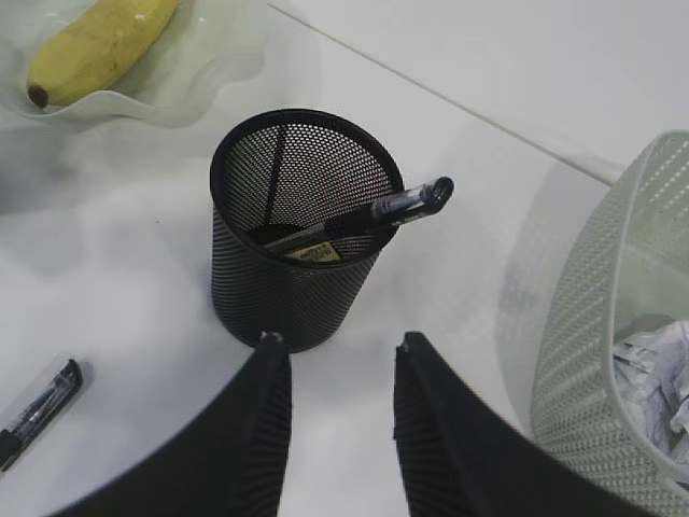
(1) Camera-to-spot at pixel (589, 267) range in mm?
Solution: Close to 280mm.
(2) Camera-to-spot at pixel (328, 341) range in mm?
Solution: Close to 296mm.
(3) Camera-to-spot at pixel (320, 397) range in mm?
Solution: Close to 278mm.
(4) Camera-to-spot at pixel (28, 64) range in mm?
Solution: Close to 349mm.
